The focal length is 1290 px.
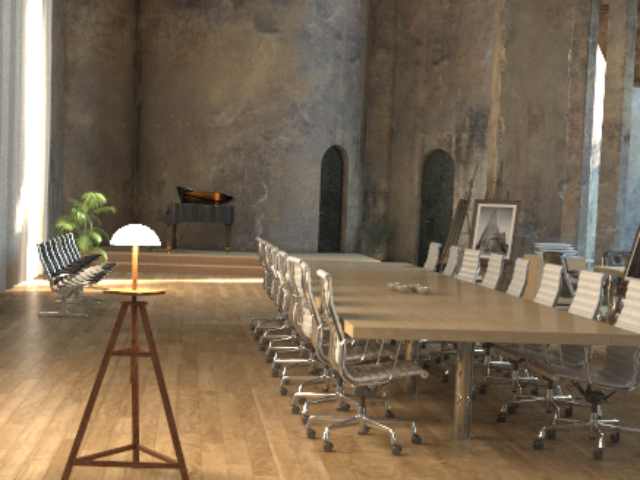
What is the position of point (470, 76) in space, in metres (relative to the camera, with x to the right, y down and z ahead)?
(3.11, -3.36, 27.12)

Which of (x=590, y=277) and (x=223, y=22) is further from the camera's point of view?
(x=223, y=22)

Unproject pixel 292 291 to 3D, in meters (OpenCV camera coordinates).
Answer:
(-0.22, 0.41, 9.97)

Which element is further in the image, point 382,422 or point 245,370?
point 245,370

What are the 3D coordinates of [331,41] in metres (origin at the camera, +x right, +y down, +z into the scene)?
(0.23, -4.10, 27.02)

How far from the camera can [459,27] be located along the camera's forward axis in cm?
2722

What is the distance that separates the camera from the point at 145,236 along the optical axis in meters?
6.19

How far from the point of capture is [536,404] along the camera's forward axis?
31.0 ft

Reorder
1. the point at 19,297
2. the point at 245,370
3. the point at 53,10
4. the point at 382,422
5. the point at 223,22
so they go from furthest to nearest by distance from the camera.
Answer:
the point at 223,22, the point at 53,10, the point at 19,297, the point at 245,370, the point at 382,422

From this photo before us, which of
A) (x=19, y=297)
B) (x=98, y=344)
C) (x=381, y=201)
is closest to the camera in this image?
(x=98, y=344)

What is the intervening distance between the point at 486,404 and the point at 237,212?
17.4 m

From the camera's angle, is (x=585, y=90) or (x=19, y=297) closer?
(x=19, y=297)

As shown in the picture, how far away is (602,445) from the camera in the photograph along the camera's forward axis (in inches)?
292

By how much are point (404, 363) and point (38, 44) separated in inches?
556

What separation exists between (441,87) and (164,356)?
17034mm

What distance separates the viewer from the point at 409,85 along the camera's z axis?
2805cm

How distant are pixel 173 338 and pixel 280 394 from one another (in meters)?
3.61

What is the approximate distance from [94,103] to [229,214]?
402cm

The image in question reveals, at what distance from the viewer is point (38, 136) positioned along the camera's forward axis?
805 inches

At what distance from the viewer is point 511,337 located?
704 cm

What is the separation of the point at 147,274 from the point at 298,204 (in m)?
4.64

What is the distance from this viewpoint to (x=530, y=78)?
2039cm

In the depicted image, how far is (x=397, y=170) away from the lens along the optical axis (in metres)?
28.4
